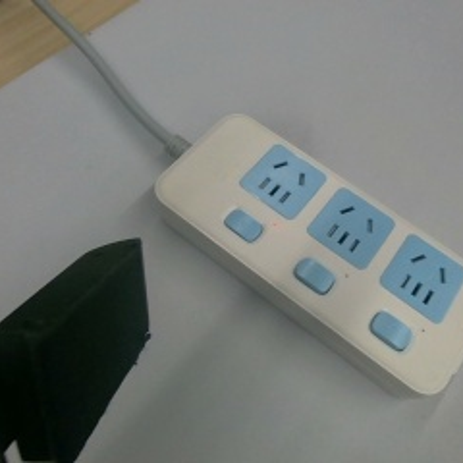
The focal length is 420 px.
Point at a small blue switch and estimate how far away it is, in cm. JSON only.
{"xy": [388, 328], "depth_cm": 18.5}
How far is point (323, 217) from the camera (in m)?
0.209
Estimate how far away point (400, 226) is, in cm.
21.1
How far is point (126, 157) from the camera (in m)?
0.245
